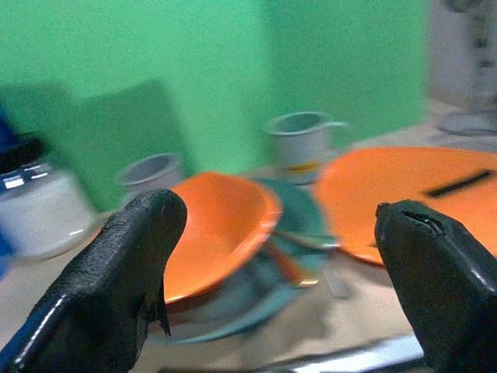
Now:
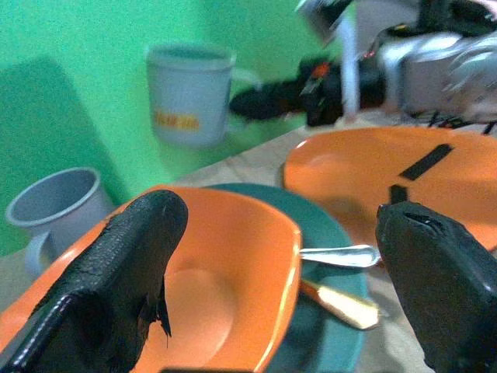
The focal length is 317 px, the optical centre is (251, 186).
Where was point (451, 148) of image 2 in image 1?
[489, 173]
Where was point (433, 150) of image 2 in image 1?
[469, 174]
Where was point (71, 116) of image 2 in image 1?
[165, 117]
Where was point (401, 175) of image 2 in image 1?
[424, 192]
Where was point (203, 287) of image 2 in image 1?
[216, 247]
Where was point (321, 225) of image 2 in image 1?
[311, 217]
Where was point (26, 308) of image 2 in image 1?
hidden
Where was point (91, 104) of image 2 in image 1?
[179, 110]
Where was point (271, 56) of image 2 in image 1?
[327, 77]
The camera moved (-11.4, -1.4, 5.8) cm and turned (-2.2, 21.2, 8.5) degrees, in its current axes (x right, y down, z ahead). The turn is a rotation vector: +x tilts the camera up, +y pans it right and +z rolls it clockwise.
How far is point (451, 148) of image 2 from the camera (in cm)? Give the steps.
Match in image 1: (489, 173)
Lens distortion: small
Without the rotation = (489, 173) rotated by (2.2, -21.2, -8.5) degrees = (337, 142)
Shift in x = 337 - 451 = -114 px
Pixels from centre = 337 - 251 = 86 px
Depth = (focal length * move right - pixels from centre * move ahead) / shift = (317 * (-11.4) - 86 * 5.8) / (-114) = (-3613.8 - 498.8) / (-114) = -4112.6 / (-114) = 36.1 cm
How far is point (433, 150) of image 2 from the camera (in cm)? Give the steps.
Match in image 1: (469, 174)
Lens distortion: small
Without the rotation = (469, 174) rotated by (2.2, -21.2, -8.5) degrees = (323, 145)
Shift in x = 323 - 433 = -110 px
Pixels from centre = 323 - 251 = 72 px
Depth = (focal length * move right - pixels from centre * move ahead) / shift = (317 * (-11.4) - 72 * 5.8) / (-110) = (-3613.8 - 417.6) / (-110) = -4031.4 / (-110) = 36.6 cm
